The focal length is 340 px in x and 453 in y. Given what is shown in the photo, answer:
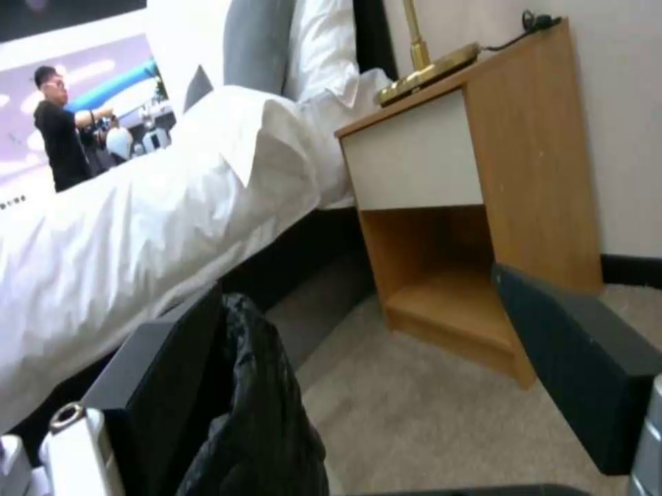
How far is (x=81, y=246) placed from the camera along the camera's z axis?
24.77 inches

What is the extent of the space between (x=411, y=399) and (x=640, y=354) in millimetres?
675

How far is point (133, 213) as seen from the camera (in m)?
0.67

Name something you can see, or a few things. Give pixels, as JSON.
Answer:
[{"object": "wooden nightstand", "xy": [483, 207]}]

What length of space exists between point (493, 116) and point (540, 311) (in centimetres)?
52.0

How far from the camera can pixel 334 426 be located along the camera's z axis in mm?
735

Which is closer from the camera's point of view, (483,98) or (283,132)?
(483,98)

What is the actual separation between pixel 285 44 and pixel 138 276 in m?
0.65

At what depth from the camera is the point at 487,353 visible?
0.68 m

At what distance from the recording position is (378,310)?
1062 millimetres

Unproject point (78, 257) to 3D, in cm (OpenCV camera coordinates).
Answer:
(-46.4, 1.8, 62.4)

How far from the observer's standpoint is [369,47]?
103.5 centimetres

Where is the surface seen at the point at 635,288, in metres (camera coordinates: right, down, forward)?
(0.626, 0.068, 0.694)

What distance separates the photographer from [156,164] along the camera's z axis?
715 mm

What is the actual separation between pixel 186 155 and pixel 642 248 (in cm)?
94.7

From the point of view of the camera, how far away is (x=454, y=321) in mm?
742

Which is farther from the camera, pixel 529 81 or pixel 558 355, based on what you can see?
pixel 529 81

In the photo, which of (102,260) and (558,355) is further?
(102,260)
